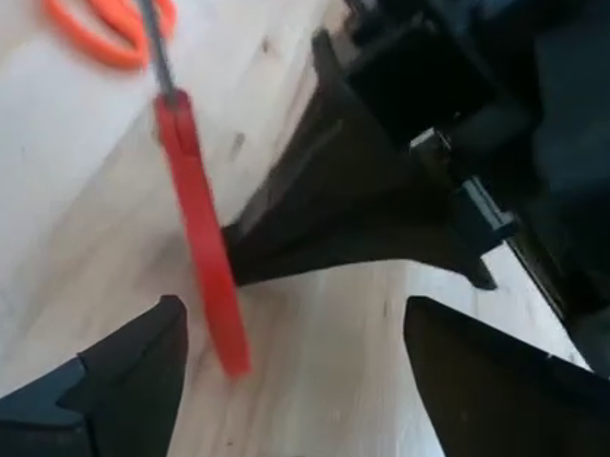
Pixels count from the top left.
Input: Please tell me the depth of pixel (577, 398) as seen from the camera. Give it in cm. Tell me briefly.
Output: Pixel (577, 398) sits about 6.5 cm away.
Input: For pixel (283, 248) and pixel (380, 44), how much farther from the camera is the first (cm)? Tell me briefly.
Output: It's 3.8 cm farther away.
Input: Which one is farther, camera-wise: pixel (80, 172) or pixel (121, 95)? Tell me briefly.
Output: The farther one is pixel (121, 95).
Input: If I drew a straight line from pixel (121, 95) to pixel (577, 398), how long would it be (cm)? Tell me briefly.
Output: That's roughly 16.3 cm.
